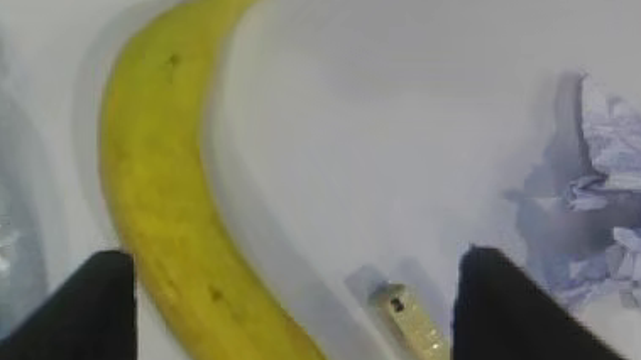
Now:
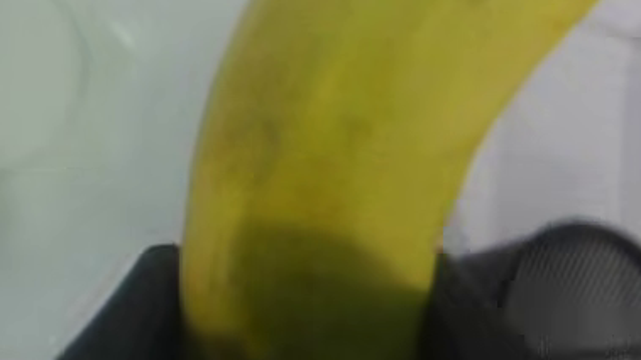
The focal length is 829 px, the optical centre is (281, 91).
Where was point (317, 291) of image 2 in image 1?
moved
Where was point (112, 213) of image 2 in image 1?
out of view
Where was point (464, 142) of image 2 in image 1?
moved
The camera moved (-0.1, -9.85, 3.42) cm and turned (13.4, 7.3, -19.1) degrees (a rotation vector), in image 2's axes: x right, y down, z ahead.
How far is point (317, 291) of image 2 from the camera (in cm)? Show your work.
In image 1: it moved, so can't triangulate
Estimated depth ≈ 8.8 cm
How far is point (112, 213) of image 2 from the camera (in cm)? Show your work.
In image 1: out of view, so can't triangulate
Estimated depth ≈ 31.1 cm
